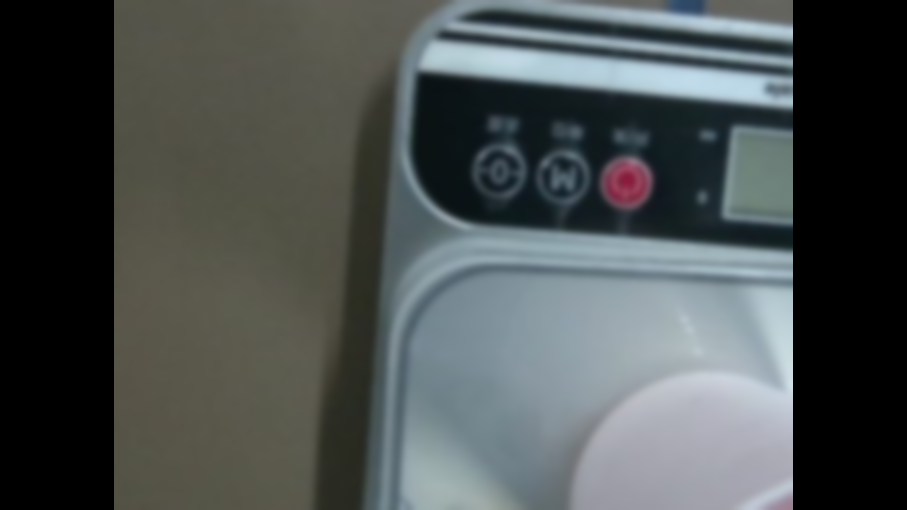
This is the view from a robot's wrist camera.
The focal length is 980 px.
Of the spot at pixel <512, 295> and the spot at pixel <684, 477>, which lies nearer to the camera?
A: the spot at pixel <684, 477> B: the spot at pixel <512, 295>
A
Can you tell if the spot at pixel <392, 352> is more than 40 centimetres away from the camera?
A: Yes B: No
B
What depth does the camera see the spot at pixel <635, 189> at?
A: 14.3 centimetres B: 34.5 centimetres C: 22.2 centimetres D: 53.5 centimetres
C
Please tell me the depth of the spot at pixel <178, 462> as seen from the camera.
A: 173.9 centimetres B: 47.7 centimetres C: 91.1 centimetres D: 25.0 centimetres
D
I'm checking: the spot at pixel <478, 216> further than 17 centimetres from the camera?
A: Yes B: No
A
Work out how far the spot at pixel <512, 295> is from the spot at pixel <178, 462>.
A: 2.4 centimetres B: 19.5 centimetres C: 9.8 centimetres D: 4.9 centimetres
C
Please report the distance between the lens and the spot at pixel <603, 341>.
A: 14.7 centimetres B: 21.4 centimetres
B
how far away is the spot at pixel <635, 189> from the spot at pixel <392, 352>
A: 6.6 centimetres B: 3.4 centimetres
A
